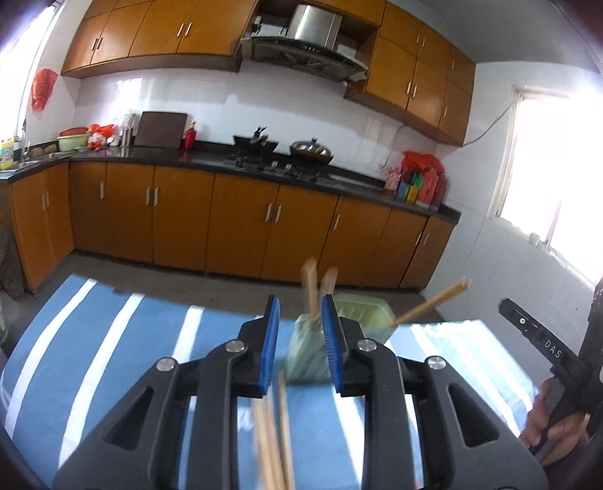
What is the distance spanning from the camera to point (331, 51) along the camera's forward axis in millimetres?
1075

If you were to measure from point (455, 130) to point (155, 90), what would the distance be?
2632mm

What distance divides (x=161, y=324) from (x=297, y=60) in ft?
5.76

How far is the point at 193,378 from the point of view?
0.219 feet

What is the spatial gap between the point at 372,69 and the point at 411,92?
1.220 feet

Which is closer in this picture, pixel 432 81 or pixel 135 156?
pixel 135 156

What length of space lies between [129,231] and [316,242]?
1.29 metres

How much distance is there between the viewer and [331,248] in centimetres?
160.0

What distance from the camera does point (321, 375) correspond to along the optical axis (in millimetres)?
323

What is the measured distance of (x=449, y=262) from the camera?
5.831 feet

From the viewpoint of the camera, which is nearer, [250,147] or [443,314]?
[250,147]

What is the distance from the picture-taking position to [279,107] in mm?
1616

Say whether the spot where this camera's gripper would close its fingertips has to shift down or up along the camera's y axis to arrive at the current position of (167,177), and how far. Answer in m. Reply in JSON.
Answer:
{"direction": "up", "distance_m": 0.437}

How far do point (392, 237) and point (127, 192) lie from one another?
6.165ft

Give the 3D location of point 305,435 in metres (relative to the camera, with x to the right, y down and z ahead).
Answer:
(0.007, 0.266, 0.246)

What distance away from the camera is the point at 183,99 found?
4.630ft

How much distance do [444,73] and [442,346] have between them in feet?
7.05

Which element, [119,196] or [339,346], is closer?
[339,346]

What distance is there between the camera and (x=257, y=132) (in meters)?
1.35

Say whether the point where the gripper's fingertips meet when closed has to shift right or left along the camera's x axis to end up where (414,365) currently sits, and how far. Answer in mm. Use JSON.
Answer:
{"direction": "right", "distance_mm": 44}

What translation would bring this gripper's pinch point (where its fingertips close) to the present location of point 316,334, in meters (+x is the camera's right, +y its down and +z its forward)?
(0.019, 0.071, 0.132)

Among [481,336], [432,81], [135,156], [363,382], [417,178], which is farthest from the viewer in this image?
[417,178]

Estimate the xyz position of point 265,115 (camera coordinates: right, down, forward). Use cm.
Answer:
(-27.8, -103.7, 162.5)

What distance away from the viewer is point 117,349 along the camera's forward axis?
26.4 centimetres

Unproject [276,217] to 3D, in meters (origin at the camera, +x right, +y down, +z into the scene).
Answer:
(-0.152, -0.176, 1.418)

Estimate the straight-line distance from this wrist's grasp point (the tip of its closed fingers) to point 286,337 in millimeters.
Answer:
324

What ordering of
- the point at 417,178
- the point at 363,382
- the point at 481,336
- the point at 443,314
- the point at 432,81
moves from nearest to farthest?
the point at 363,382 < the point at 481,336 < the point at 432,81 < the point at 443,314 < the point at 417,178
